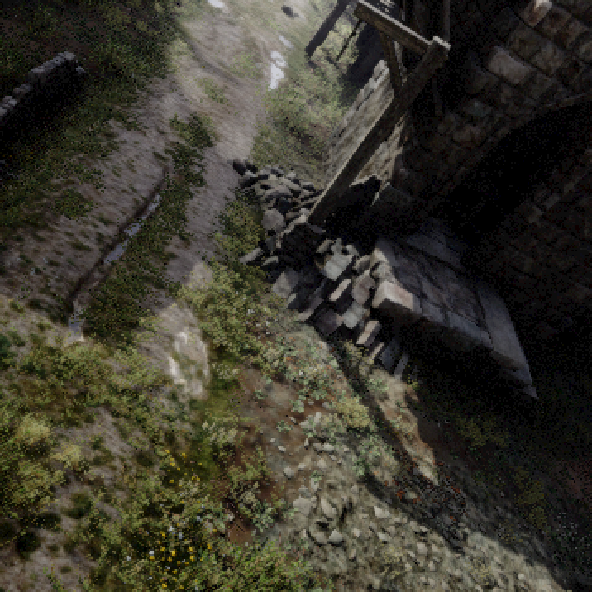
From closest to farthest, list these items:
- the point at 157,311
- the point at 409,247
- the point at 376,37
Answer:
the point at 157,311 < the point at 409,247 < the point at 376,37

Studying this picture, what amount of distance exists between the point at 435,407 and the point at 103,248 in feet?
22.6

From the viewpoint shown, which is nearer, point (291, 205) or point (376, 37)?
point (291, 205)

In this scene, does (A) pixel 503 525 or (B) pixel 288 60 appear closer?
(A) pixel 503 525

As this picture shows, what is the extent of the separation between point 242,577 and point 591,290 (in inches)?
443

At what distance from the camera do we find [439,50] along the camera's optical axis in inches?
336

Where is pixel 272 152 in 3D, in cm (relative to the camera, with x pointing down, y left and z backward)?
(-395, 80, -1514)

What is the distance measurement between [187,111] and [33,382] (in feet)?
32.7

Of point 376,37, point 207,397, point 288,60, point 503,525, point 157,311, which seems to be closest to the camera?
point 207,397

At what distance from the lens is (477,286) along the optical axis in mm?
12924

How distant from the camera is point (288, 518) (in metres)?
6.78

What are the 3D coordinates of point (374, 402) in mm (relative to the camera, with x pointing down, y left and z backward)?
(1922, -1311, -9652)

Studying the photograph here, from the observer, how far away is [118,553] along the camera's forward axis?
5094mm

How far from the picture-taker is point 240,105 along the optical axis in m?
16.4

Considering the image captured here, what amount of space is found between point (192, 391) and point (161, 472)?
1.45 metres

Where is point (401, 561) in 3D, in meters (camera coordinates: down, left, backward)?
(3.65, -1.38, -7.36)

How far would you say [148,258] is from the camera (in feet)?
29.1

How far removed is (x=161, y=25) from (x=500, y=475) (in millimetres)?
16812

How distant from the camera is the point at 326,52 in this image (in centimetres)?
2621

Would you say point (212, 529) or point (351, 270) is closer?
point (212, 529)

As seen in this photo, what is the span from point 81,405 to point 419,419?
6.31m

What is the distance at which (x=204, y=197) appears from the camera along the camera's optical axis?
11.3 metres

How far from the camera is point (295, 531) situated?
6.70 metres
